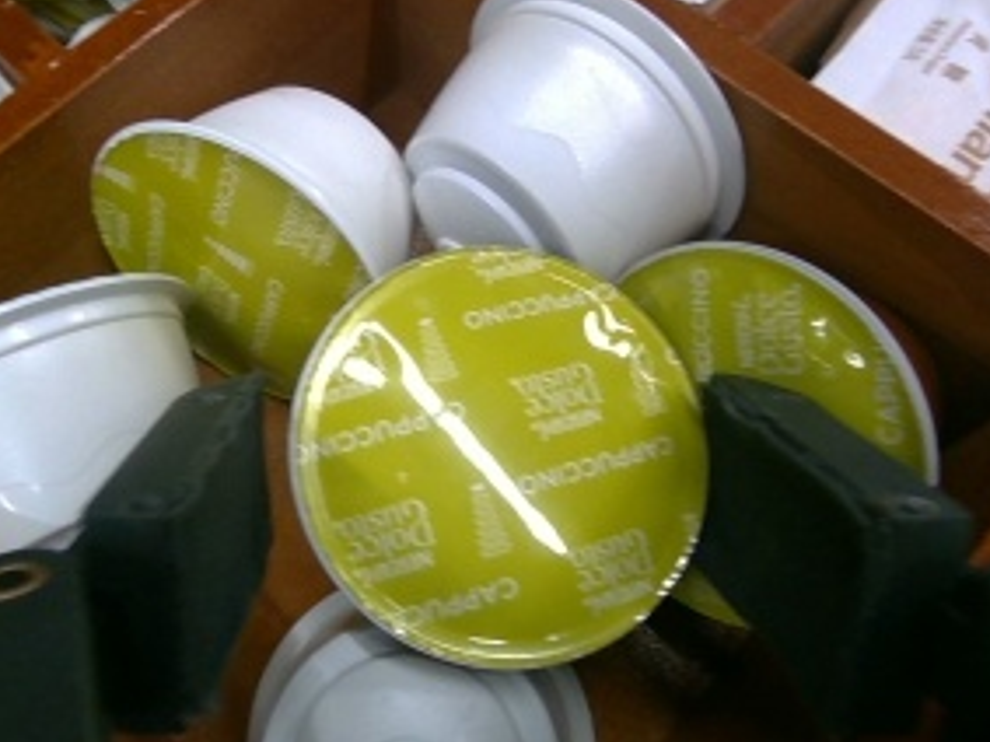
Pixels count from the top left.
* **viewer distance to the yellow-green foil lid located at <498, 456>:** 0.088 m
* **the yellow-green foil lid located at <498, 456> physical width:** 0.046 m
